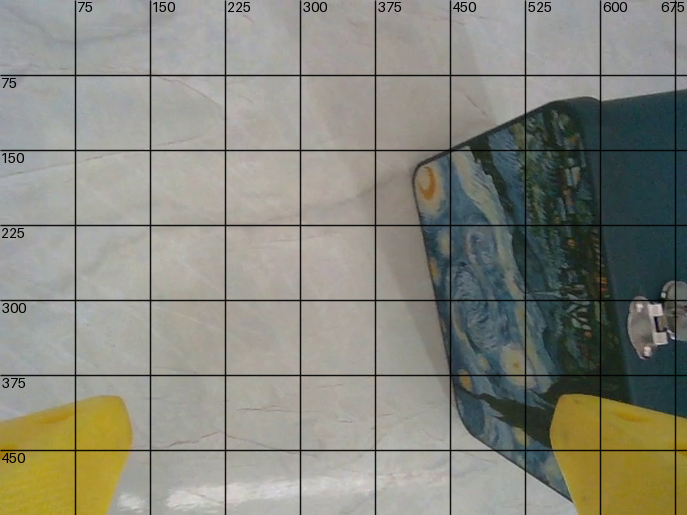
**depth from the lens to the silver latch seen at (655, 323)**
Around 5.9in.

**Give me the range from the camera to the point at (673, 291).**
Around 6.1in.

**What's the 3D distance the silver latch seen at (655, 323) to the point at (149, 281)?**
Around 9.0in.

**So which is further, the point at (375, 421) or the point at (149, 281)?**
The point at (375, 421).

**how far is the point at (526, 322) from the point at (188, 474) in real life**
Around 7.7in.

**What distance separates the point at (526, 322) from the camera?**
Around 7.6in.

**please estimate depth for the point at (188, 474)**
Around 9.1in.

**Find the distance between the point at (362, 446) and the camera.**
Around 10.2in.

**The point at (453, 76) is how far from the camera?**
Around 10.8in.

